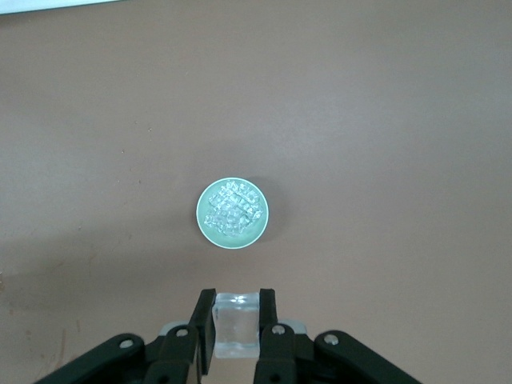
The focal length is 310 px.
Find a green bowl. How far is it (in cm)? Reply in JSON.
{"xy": [254, 231], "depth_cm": 59.1}
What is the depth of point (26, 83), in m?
0.611
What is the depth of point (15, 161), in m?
0.624
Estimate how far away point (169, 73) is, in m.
0.605
